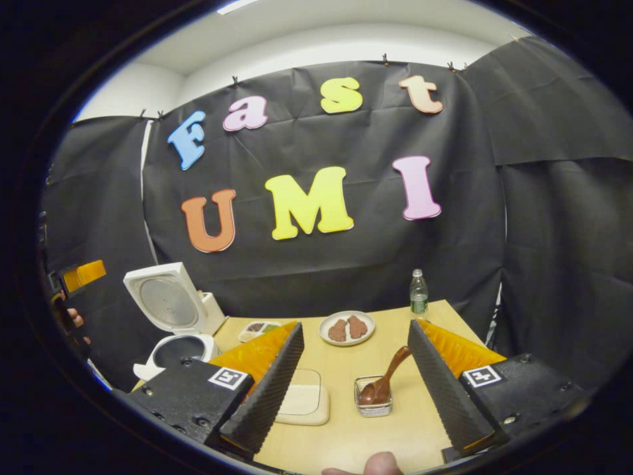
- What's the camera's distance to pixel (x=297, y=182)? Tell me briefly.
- Pixel (x=297, y=182) appears at a camera distance of 899 mm.
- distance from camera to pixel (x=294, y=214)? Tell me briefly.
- The depth of pixel (x=294, y=214) is 914 mm.
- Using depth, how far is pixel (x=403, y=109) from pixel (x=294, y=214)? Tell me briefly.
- The direct distance between pixel (x=403, y=109) and pixel (x=294, y=214) works out to 787 mm.
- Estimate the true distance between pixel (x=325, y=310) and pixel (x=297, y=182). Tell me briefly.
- As the crow flies, pixel (x=325, y=310) to pixel (x=297, y=182) is 653 mm.
